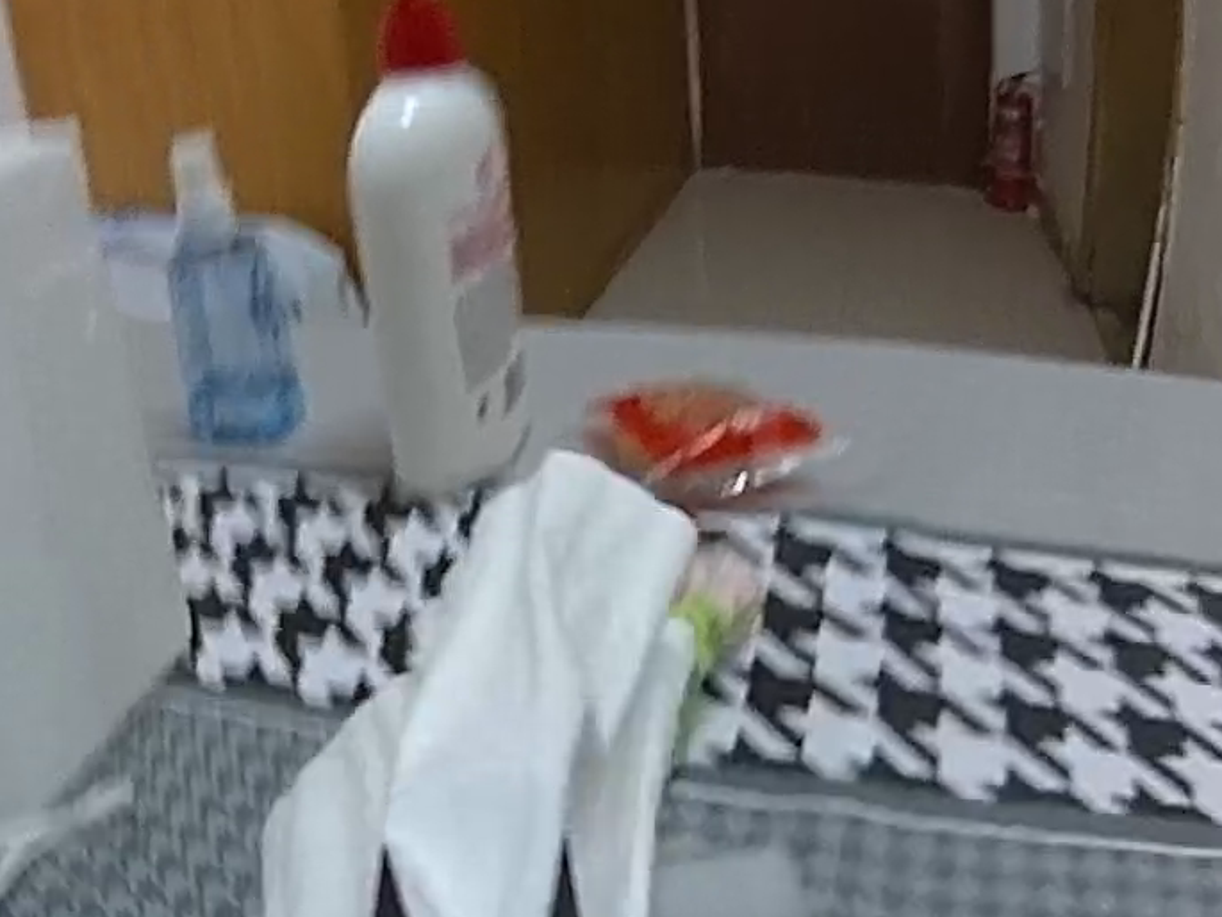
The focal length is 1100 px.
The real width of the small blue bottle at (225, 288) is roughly 4.5 centimetres.
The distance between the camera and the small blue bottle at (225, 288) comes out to 41.9 centimetres.
